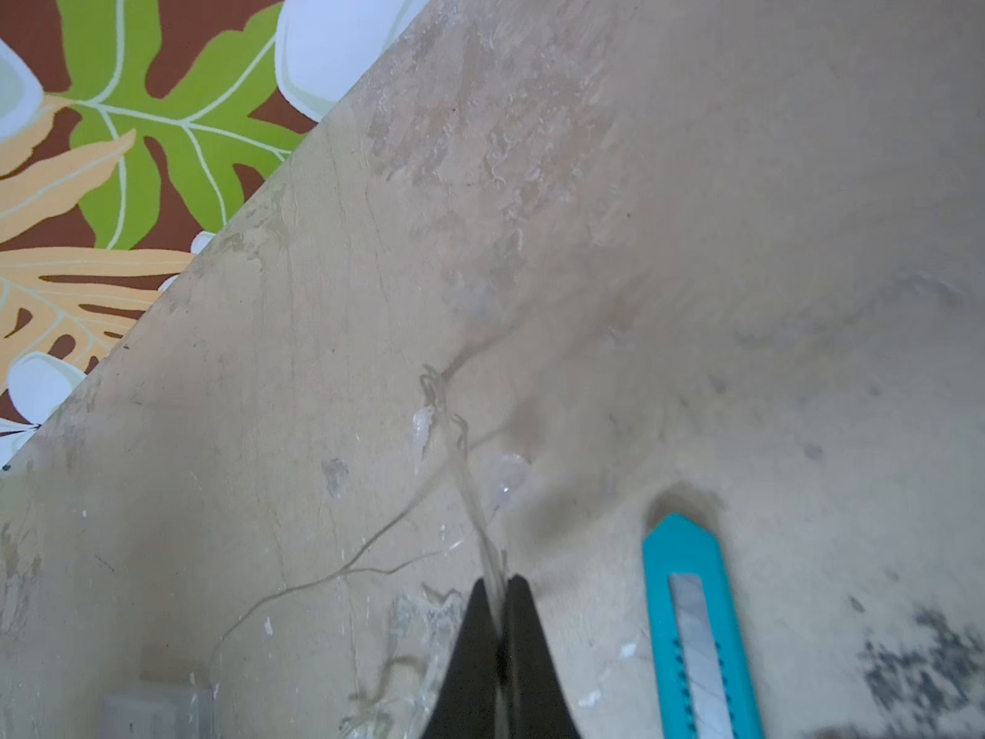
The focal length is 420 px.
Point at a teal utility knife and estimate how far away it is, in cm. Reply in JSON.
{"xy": [701, 666], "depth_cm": 12.9}
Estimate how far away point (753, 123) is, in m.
0.145
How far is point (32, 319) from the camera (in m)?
0.292
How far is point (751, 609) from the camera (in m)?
0.130
